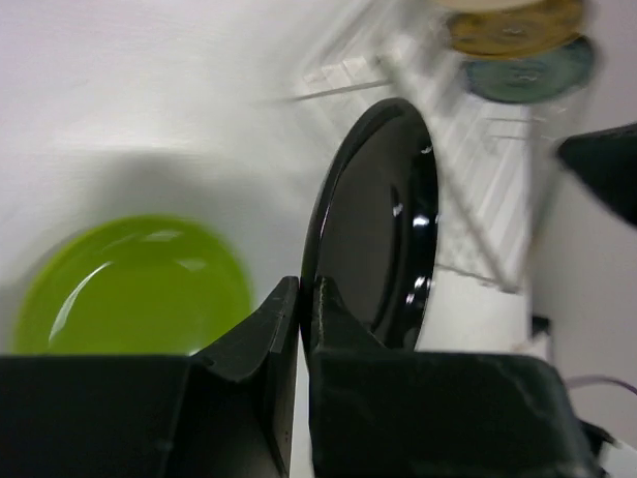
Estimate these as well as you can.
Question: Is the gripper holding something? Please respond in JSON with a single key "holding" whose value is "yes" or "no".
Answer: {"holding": "yes"}

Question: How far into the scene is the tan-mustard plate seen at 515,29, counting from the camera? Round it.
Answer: The estimated depth of the tan-mustard plate seen at 515,29 from the camera is 43 centimetres.

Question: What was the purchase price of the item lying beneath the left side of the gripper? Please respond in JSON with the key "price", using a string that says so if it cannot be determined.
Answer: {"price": "cannot be determined from the photo"}

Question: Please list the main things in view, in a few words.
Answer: Gripper, black plate, green plate, white rack, stacked plates

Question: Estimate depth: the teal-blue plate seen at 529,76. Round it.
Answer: The distance from the camera to the teal-blue plate seen at 529,76 is 47 centimetres.

